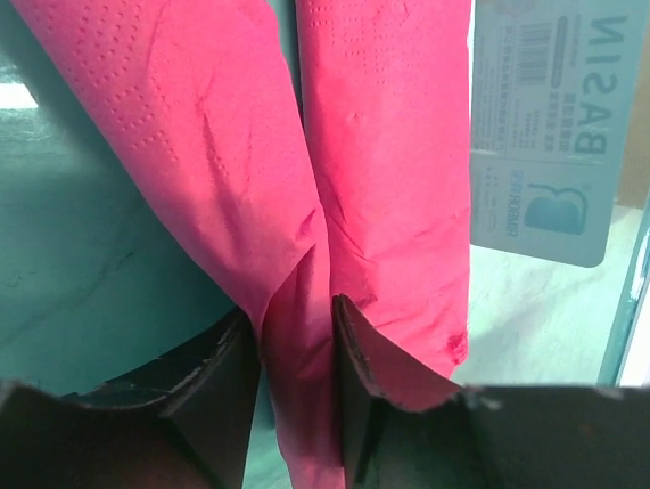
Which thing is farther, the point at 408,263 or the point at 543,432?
the point at 408,263

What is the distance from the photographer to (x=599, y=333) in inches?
18.06

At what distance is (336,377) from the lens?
5.06 inches

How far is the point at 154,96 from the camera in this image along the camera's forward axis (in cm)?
8.8

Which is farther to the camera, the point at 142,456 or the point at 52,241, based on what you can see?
the point at 52,241

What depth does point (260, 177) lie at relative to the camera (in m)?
0.106

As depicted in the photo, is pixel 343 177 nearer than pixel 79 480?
No

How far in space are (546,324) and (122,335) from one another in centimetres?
32.3

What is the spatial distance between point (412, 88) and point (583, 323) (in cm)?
37.1

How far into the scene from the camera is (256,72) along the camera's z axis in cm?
10.1

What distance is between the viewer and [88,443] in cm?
4.1

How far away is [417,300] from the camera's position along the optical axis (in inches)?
6.19

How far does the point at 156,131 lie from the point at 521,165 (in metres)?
0.120

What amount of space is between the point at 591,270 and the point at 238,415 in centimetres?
37.8

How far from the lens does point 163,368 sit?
0.274 feet

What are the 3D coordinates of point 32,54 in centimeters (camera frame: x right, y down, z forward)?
(-6.2, -4.0, 9.3)

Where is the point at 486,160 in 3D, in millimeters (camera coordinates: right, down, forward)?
(57, -30, 160)
